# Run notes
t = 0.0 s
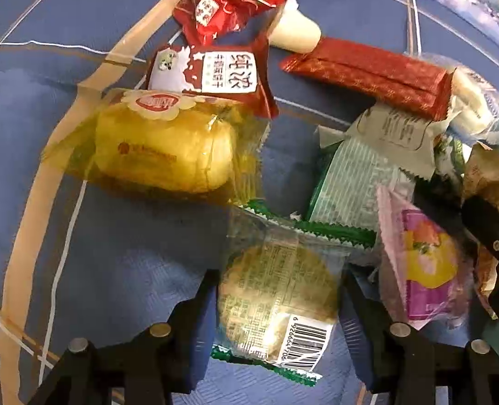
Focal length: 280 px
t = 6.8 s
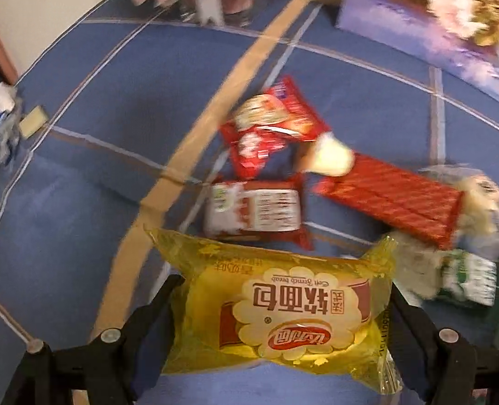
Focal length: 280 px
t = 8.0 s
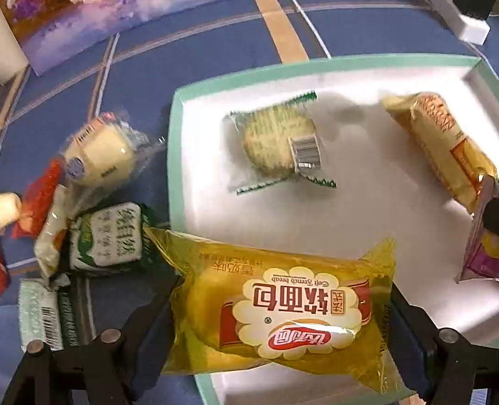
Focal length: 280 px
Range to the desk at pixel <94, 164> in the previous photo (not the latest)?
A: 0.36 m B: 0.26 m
B
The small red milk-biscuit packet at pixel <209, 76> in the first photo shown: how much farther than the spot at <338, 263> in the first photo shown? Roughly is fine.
0.05 m.
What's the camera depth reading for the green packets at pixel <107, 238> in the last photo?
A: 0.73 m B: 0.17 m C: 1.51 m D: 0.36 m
B
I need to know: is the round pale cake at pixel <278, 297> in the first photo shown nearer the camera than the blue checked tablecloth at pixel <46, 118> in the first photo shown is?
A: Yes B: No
A
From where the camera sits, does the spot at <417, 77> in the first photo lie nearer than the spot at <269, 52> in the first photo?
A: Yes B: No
A
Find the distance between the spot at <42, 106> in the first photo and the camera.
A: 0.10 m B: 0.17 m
B
